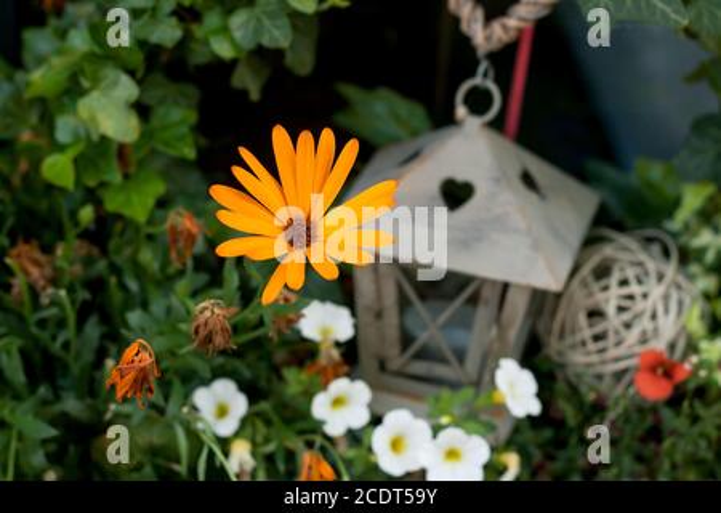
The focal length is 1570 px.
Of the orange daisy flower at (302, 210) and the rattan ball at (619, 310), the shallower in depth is the orange daisy flower.
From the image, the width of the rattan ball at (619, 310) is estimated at 10.6 centimeters.
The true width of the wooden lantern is 13.0 centimeters.
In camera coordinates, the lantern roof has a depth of 85.1 centimeters.
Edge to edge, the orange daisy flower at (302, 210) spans 7.3 centimeters.
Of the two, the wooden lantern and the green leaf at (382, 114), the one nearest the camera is the wooden lantern.
